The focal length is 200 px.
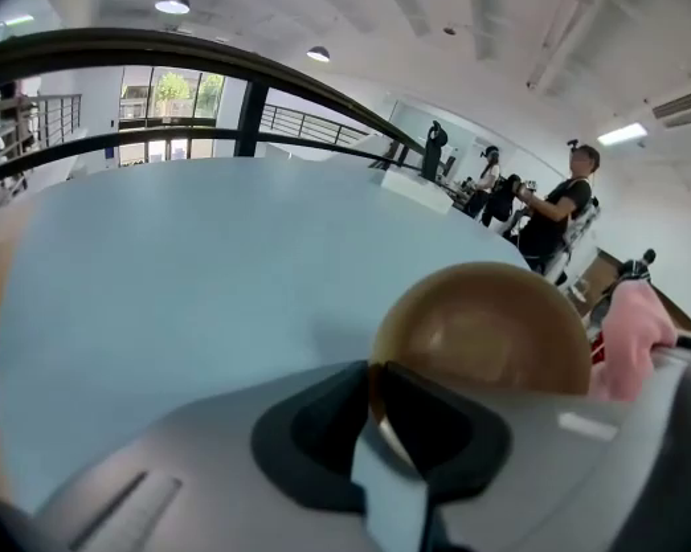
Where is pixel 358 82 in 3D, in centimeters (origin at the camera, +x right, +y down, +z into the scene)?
(16.7, -481.6, 376.0)

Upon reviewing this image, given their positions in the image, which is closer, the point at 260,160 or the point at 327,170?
the point at 260,160

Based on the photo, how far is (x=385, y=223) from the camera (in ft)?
1.254

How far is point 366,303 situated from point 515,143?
503.6 centimetres

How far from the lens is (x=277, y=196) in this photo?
325mm

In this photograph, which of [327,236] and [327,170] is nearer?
[327,236]

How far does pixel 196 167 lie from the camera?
31.7 cm

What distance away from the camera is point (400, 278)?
0.254m

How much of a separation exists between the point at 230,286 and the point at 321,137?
247.56 inches

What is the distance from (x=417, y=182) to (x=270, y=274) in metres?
0.637

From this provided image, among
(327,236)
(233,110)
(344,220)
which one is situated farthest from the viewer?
(233,110)

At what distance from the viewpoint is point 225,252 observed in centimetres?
19.2

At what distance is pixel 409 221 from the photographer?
1.430ft

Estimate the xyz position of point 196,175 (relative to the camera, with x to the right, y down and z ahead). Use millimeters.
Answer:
(-271, -173, 297)

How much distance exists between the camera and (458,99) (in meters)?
2.923

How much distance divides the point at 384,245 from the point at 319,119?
6064 mm

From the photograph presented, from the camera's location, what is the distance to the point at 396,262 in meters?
0.281

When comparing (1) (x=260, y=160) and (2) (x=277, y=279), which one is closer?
(2) (x=277, y=279)

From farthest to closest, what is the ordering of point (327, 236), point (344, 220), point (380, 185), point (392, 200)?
point (380, 185), point (392, 200), point (344, 220), point (327, 236)

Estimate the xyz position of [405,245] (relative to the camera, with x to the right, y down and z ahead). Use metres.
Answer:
(0.103, -0.052, 0.332)

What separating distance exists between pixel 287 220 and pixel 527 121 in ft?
16.993

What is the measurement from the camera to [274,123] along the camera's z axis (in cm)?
548.5

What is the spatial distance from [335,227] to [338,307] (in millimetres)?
157
